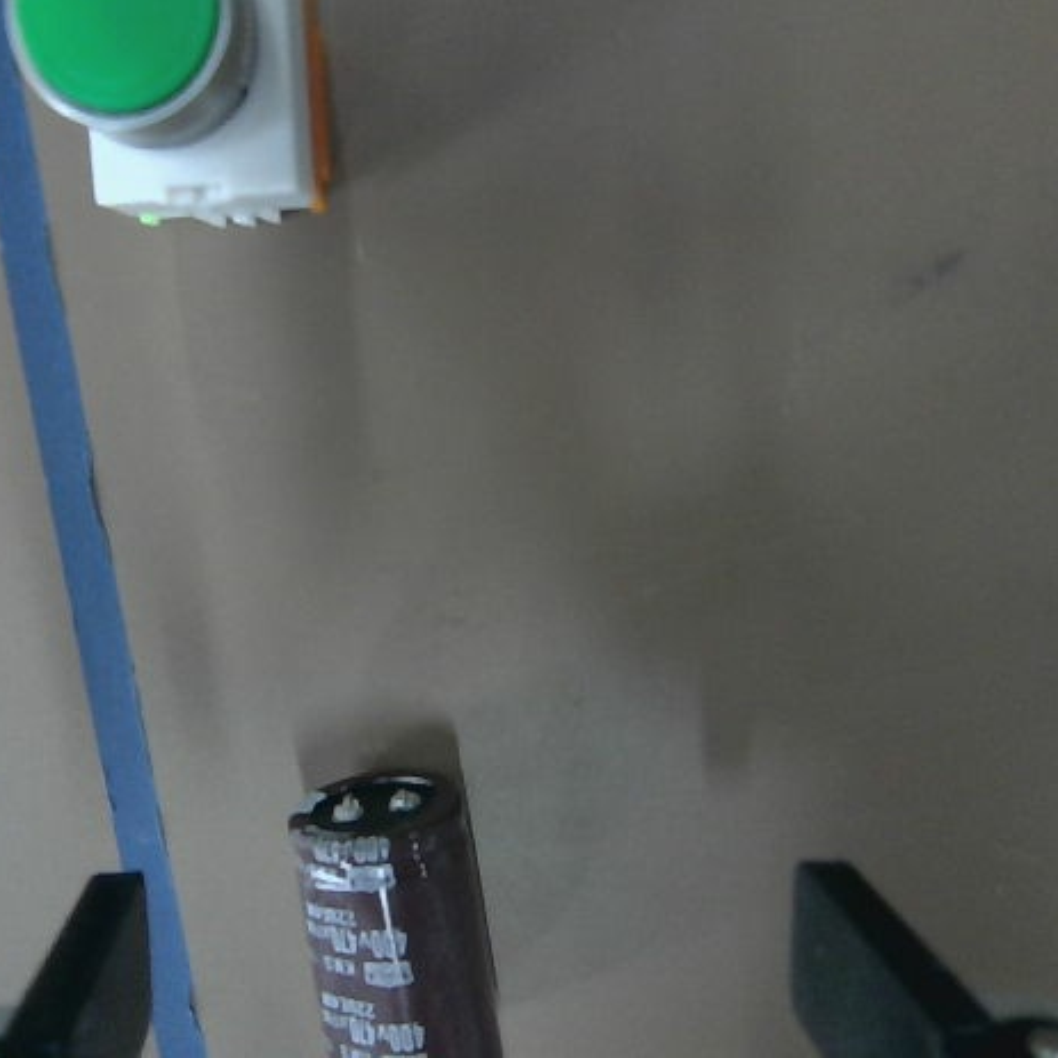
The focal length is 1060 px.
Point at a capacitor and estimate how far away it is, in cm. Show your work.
Position in the image: (380, 839)
Edge pixels: (306, 936), (482, 907)
Size in pixels = √((482 - 306)² + (936 - 907)²) = 178 px
Actual size ≈ 3.0 cm
Distance = focal length · actual size / size in pixels = 1060 · 3.0 / 178 = 17.9 cm
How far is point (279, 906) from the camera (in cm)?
20.2
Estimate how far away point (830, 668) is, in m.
0.183
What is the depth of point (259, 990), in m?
0.205
